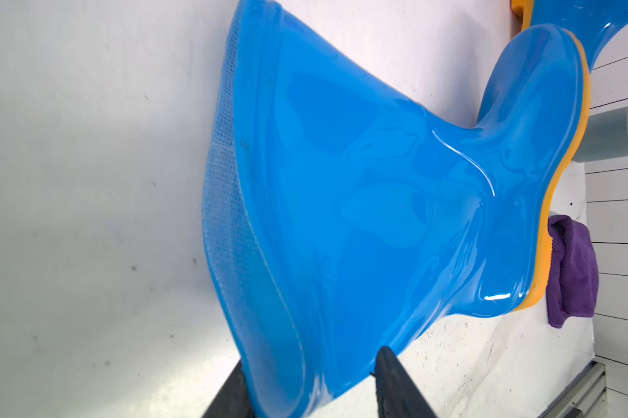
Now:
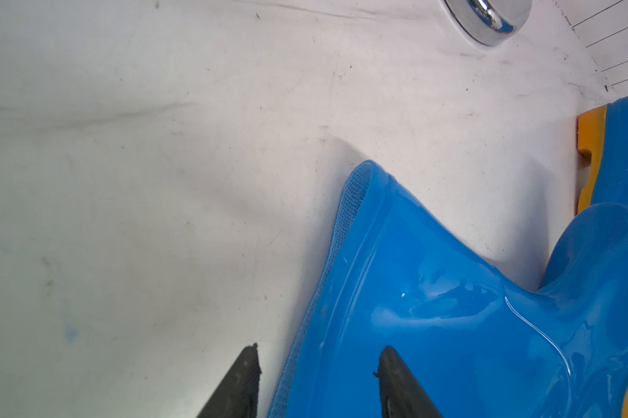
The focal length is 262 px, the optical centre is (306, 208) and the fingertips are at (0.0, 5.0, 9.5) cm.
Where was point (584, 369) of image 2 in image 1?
[505, 187]
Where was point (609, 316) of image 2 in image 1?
[529, 134]
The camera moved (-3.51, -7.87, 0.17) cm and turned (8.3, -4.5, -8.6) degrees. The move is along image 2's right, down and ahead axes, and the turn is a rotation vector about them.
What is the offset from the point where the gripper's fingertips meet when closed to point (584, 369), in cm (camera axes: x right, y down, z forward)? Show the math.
Match in image 1: (505, 187)
Lens distortion: small, but non-square pixels can throw off triangulation
Depth by eye ≈ 19.3 cm
Right of the camera ≈ 20.5 cm
Down from the camera ≈ 11.2 cm
From the fingertips = (right, down, depth) - fingertips = (20.5, 11.2, 19.3) - (0.0, 5.0, 9.5) = (20.5, 6.2, 9.8) cm
If I closed now, would that point be between the fingertips? no
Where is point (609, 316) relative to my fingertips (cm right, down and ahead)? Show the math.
Match in image 1: (529, 134)
Lens distortion: small, but non-square pixels can throw off triangulation
Depth by eye ≈ 19.7 cm
Right of the camera ≈ 22.9 cm
Down from the camera ≈ 7.6 cm
From the fingertips = (right, down, depth) - fingertips = (22.9, 7.6, 19.7) - (0.0, 5.0, 9.5) = (22.9, 2.6, 10.2) cm
If I closed now, would that point be between the fingertips? no
